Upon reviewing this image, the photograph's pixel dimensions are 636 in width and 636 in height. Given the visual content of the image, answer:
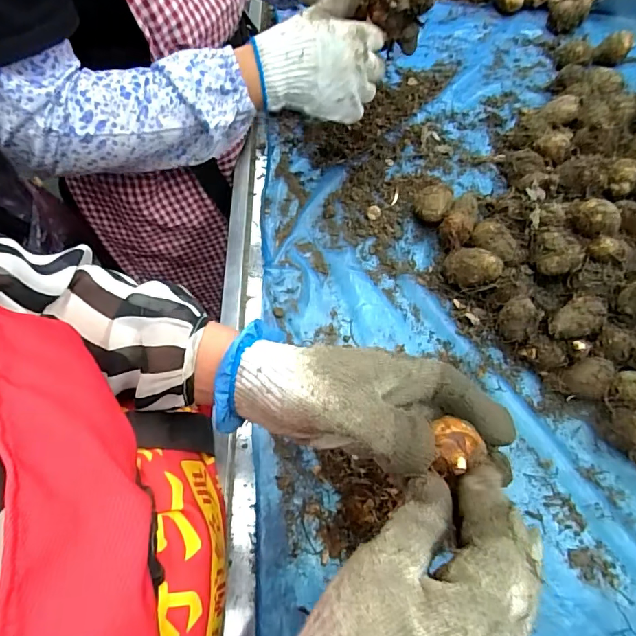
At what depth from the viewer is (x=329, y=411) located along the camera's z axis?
26.3 centimetres

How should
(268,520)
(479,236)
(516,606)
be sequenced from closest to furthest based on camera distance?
(516,606) → (268,520) → (479,236)

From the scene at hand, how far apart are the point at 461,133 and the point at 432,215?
0.19 m

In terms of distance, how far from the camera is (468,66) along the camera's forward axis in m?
0.71

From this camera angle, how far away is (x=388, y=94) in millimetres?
677

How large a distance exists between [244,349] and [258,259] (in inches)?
10.51

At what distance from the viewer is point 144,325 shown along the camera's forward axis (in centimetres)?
29.5

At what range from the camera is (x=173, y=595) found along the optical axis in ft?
0.92

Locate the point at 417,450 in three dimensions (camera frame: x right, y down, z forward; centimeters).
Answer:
(5.4, 7.2, 25.0)

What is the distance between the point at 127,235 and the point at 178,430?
0.34m

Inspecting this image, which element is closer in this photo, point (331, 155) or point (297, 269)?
point (297, 269)

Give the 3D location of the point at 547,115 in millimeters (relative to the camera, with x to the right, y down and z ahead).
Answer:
(308, -272, 620)

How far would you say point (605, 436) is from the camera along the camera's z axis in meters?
0.44

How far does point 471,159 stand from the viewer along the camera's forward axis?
2.055 ft

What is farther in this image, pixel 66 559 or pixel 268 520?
pixel 268 520

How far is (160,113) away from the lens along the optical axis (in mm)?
419

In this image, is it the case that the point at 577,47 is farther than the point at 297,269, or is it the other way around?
the point at 577,47

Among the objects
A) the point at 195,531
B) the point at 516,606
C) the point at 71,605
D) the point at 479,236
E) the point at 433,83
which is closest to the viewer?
the point at 71,605

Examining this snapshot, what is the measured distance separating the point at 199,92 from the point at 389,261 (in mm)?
268

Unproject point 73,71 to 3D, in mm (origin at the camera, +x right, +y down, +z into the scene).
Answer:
(-210, -211, 395)

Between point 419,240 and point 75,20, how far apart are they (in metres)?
0.40

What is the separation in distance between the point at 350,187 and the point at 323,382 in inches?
15.19

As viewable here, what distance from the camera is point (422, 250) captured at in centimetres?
55.5
